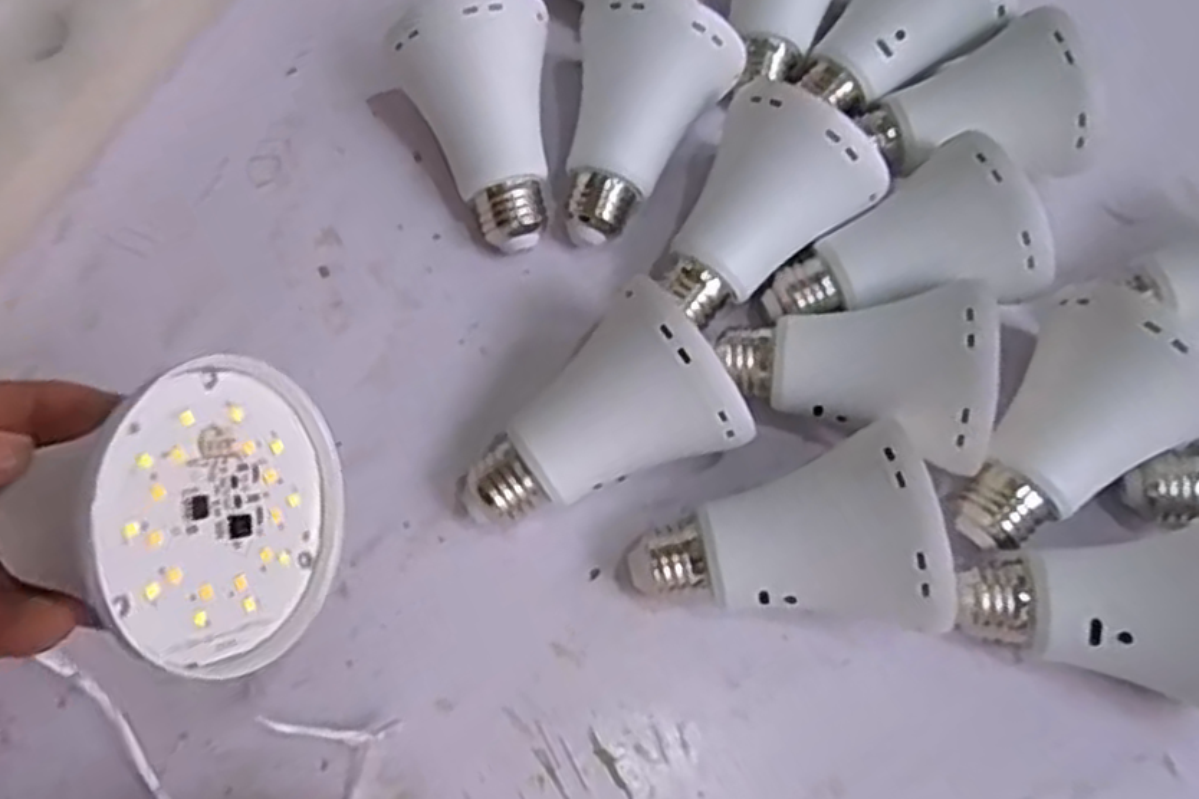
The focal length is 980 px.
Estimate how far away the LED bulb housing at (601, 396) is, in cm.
31.5
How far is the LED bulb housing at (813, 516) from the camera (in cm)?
30.1
